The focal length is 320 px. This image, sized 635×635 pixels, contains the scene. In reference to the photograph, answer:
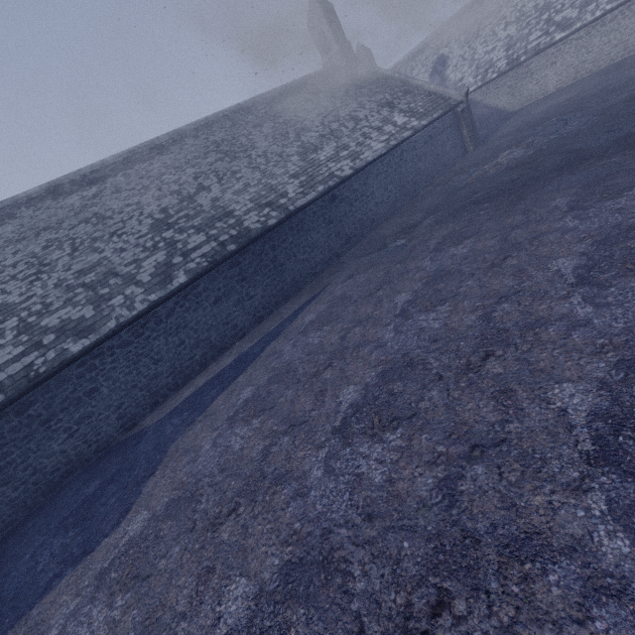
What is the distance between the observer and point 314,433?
559cm

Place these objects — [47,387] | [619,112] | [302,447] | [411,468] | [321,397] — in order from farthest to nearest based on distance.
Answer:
[619,112], [47,387], [321,397], [302,447], [411,468]

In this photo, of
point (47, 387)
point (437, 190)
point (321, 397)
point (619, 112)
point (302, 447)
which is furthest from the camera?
point (437, 190)

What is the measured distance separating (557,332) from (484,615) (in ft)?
12.2

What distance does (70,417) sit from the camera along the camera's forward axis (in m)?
9.34

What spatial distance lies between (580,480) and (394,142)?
1705 cm

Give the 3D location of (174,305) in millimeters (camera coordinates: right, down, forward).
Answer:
(-4886, -423, 10820)

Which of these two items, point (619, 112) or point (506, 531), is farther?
point (619, 112)

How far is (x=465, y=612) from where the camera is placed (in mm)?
2705

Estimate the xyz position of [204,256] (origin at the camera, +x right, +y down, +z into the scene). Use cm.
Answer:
(-409, -222, 1154)

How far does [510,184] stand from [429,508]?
1164 cm

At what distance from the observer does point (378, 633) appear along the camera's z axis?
2.88 metres

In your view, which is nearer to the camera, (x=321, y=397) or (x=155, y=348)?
(x=321, y=397)

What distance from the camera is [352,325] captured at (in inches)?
326

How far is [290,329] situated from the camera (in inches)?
408

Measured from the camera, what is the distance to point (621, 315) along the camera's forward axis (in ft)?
14.3

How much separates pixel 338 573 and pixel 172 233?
1210 centimetres

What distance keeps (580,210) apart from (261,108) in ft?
56.8

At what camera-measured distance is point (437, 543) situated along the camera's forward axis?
3238 millimetres

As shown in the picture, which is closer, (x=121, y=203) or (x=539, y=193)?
(x=539, y=193)

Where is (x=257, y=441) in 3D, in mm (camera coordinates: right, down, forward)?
(-1182, 2433, 6254)

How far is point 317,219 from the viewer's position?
13945 millimetres

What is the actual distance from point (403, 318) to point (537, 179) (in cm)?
744
